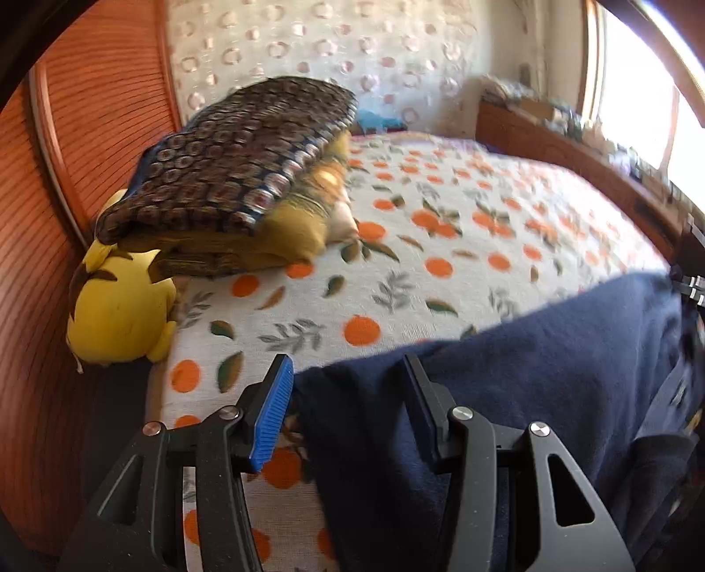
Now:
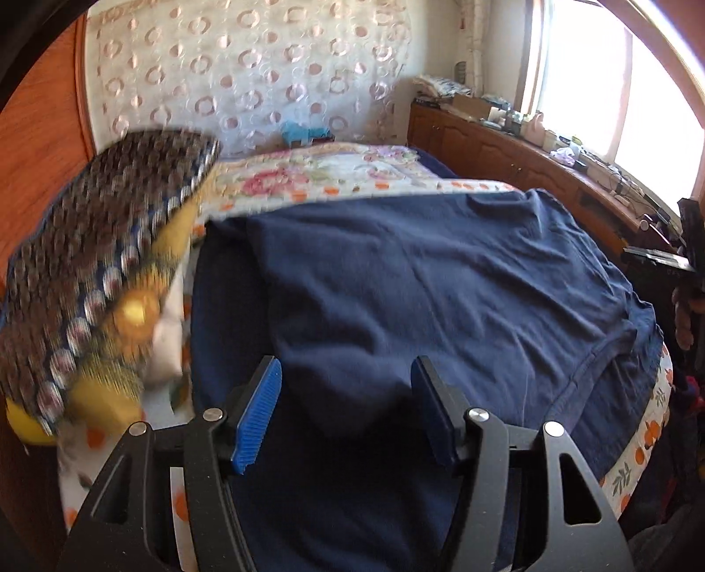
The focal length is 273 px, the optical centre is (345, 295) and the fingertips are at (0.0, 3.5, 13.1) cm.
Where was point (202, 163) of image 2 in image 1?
[353, 107]
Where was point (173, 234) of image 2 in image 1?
[342, 146]
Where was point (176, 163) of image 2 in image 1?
[331, 103]
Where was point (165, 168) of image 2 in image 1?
[323, 105]
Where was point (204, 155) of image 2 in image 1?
[352, 103]
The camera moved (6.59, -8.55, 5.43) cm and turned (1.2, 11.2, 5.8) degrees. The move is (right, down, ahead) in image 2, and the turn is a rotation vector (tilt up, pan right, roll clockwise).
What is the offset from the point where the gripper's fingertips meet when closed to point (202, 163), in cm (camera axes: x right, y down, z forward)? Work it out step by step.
In image 1: (353, 107)
Lens distortion: too large to triangulate
Depth ~ 20.0 cm
Right of the camera ~ -12.9 cm
Down from the camera ~ -12.0 cm
Offset = (right, down, depth) - fingertips = (-12.9, -12.0, 20.0) - (0.0, 3.5, 13.1) = (-12.9, -15.5, 6.9) cm
If I closed now, would that point be between the fingertips? no
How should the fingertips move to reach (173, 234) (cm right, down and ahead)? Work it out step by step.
In image 1: (342, 146)
Lens distortion: too large to triangulate
Depth ~ 16.6 cm
Right of the camera ~ -12.5 cm
Down from the camera ~ -4.5 cm
Offset = (right, down, depth) - fingertips = (-12.5, -4.5, 16.6) - (0.0, 3.5, 13.1) = (-12.5, -8.0, 3.5) cm
If I closed now, would that point be between the fingertips? no
